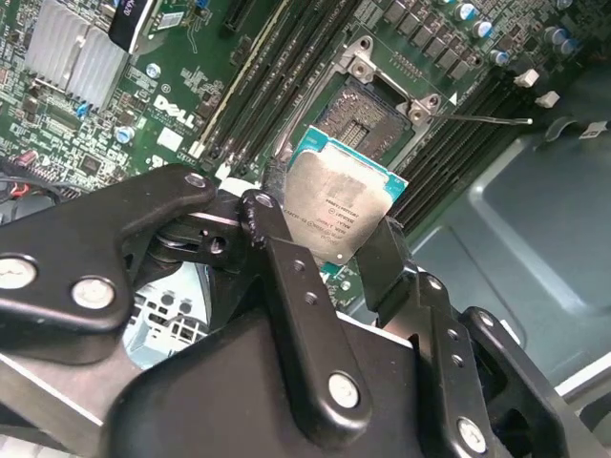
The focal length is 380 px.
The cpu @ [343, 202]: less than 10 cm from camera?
Nope

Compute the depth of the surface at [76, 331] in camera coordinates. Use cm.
Its depth is about 5.4 cm.

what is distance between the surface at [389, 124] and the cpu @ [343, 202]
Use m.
The distance is about 0.118 m.

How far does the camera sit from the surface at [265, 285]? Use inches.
3.3 in from the camera.

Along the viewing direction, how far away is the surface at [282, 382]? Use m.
Roughly 0.065 m.

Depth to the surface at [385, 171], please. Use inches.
Approximately 5.6 in.

